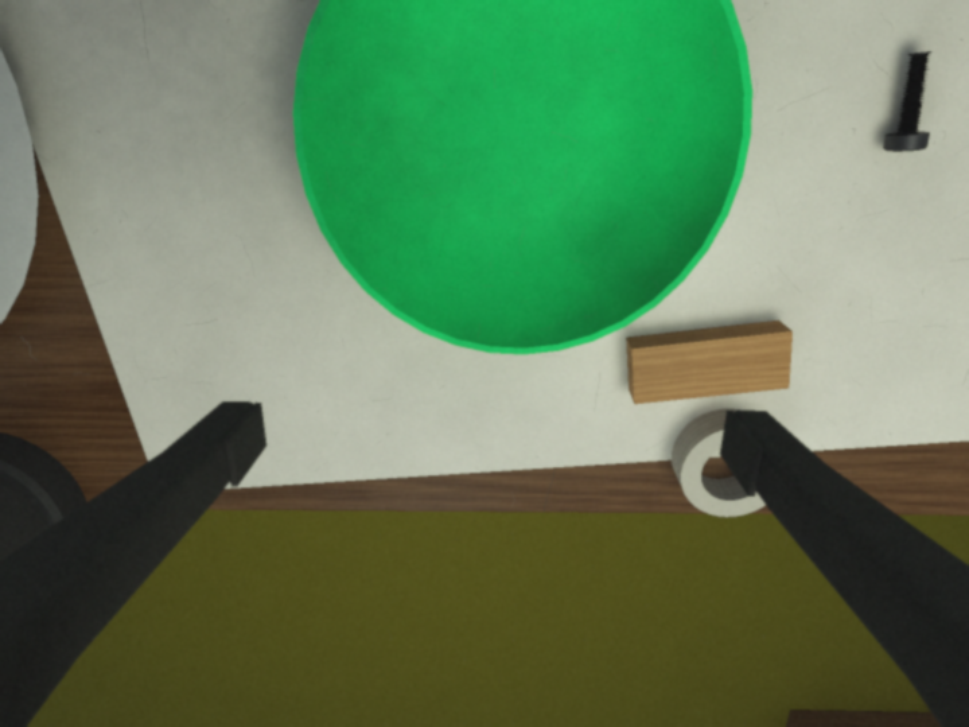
Tell me which way, left or right, the TCP should go for the roll of tape seen at x=691, y=463.
[1] left [2] right
[2]
Tell me which way, left or right, the TCP should go for the bolt seen at x=911, y=109.
[1] right [2] left
[1]
Tell me which way, left or right, the TCP should go for the spot at x=460, y=444.
[1] right [2] left
[2]
Tell me which way, left or right, the TCP should go for the block seen at x=709, y=362.
[1] right [2] left
[1]
Tell me which way, left or right, the TCP should go for the bowl seen at x=521, y=158.
[1] right [2] left
[1]
